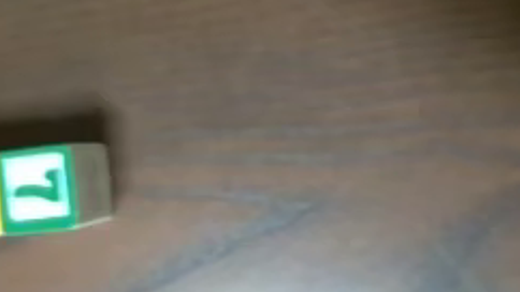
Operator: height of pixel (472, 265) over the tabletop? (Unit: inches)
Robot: 0.0
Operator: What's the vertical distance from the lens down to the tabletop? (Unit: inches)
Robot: 10.0
